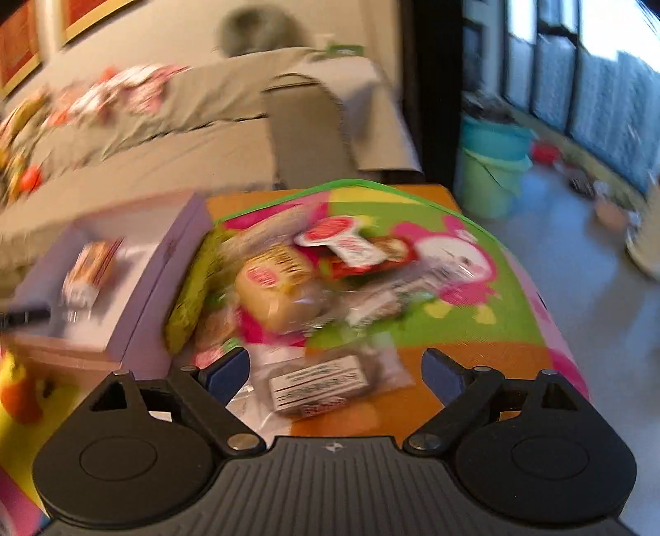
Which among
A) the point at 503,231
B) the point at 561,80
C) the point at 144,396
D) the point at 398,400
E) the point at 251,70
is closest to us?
the point at 144,396

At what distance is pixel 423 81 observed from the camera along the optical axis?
2.603 ft

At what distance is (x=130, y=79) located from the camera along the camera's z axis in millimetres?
896

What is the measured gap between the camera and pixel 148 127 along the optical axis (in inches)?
41.64

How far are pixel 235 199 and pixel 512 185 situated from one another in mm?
1186

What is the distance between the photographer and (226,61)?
932mm

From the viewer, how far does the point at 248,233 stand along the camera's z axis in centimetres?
25.8

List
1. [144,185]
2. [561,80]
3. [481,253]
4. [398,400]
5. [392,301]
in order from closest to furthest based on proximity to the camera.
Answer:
[398,400]
[392,301]
[481,253]
[144,185]
[561,80]

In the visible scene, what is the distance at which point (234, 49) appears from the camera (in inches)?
38.13

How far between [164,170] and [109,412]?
2.849 feet

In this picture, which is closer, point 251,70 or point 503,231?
point 251,70

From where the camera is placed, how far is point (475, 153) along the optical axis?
1.06m

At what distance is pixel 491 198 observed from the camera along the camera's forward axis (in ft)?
3.84

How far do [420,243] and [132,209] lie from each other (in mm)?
294

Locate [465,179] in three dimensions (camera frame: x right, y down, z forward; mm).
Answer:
(554, -430, 1182)

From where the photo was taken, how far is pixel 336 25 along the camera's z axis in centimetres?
97.6

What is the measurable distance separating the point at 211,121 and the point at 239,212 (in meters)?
0.98

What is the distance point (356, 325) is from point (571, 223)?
166.9cm

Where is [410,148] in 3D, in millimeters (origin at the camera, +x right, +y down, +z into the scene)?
(146, -255, 547)

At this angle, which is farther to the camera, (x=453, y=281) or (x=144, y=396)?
(x=453, y=281)

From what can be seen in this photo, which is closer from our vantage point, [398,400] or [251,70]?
[398,400]

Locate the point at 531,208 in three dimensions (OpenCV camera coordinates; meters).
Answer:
(1.031, -0.373, 1.348)

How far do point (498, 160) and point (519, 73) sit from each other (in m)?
2.50
